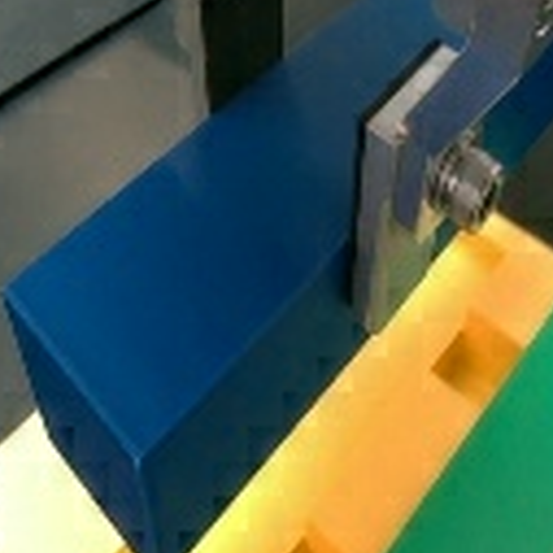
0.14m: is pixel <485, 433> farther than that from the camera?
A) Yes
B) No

A

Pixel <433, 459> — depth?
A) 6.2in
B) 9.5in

B

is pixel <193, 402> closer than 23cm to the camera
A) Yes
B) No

A

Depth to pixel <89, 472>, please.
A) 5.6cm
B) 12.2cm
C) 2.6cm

B

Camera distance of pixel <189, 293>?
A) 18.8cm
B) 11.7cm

B

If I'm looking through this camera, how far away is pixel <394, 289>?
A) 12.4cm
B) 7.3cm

A

